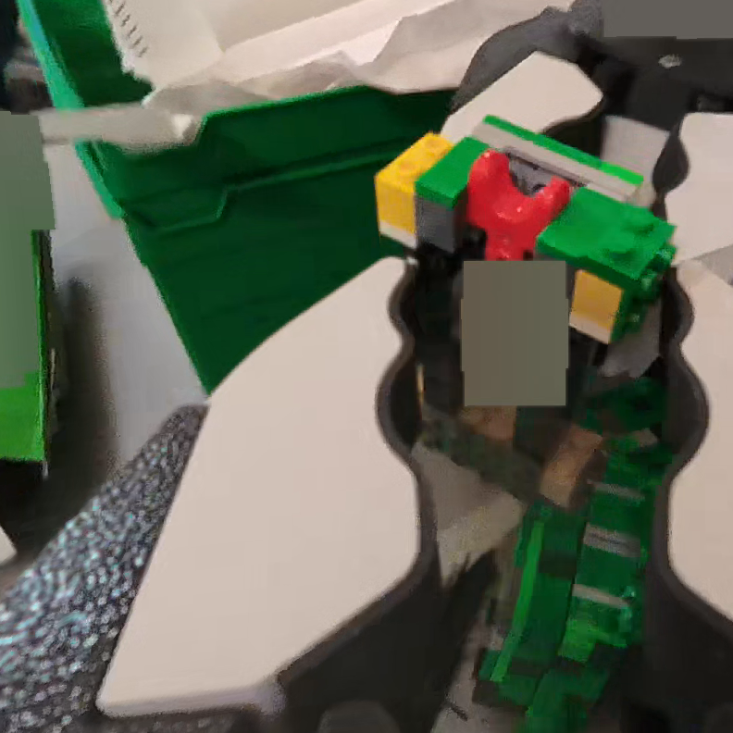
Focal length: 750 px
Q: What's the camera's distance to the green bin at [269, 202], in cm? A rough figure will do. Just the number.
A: 28
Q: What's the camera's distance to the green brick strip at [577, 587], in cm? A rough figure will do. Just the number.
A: 19
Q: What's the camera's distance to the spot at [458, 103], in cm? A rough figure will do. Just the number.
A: 18
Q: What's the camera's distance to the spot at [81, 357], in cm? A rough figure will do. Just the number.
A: 37
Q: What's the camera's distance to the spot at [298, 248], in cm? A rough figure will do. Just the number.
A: 29
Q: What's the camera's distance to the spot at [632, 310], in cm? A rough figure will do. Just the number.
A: 12
